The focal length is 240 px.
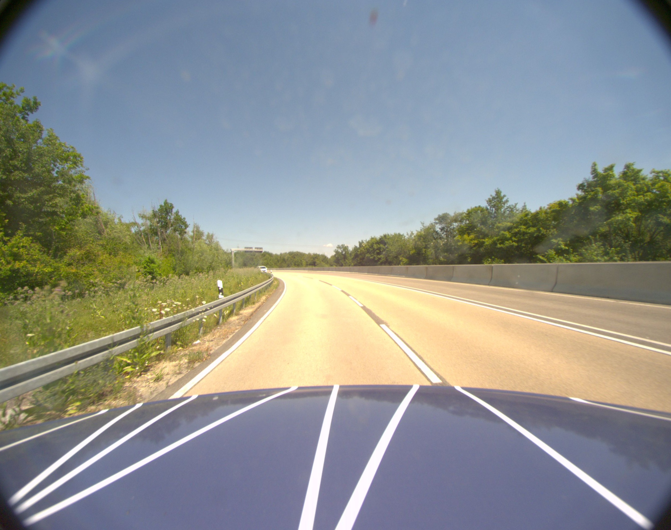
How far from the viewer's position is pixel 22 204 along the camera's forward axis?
9.85 meters

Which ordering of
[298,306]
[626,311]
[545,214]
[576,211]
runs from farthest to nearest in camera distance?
1. [545,214]
2. [576,211]
3. [298,306]
4. [626,311]

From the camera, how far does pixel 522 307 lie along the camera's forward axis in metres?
7.73

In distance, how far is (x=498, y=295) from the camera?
10.2m

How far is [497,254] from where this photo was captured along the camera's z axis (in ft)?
71.0

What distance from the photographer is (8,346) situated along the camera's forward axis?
511 cm

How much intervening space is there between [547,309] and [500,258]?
1757 cm

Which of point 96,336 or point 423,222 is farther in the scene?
point 423,222

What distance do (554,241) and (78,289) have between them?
29.1 metres

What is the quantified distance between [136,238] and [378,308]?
39607mm

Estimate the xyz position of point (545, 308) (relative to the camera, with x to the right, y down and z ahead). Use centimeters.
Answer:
(641, 126, 725)

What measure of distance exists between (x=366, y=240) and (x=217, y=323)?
49.0m

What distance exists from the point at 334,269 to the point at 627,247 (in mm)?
38251

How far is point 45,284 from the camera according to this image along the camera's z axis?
9205 millimetres

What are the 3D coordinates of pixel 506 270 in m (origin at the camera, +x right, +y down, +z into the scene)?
(8.82, 0.16, 12.25)

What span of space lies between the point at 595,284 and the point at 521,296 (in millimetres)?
2143

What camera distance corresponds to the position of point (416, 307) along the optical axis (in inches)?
342

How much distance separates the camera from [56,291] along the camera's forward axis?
374 inches

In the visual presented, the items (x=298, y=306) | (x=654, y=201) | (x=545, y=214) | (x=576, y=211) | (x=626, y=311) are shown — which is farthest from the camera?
(x=545, y=214)

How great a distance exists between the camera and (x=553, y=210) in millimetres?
17532

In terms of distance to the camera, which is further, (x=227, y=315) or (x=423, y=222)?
(x=423, y=222)

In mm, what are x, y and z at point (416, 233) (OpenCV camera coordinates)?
(15957, -6950, 47272)
